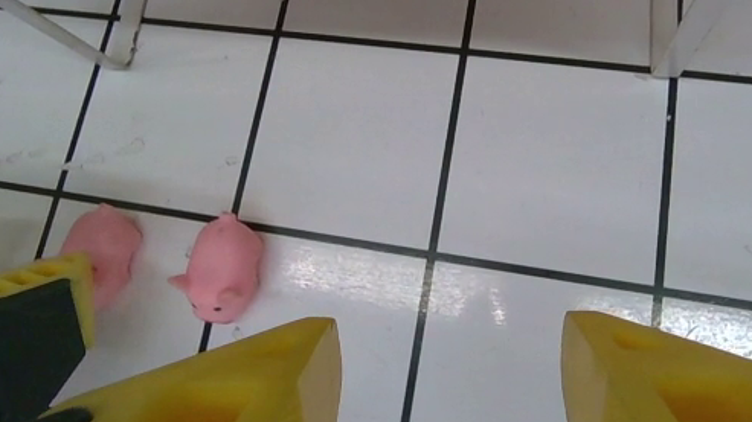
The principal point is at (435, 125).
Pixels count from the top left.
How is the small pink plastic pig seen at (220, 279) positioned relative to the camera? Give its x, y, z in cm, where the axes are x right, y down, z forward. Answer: (-9.4, 6.7, 26.2)
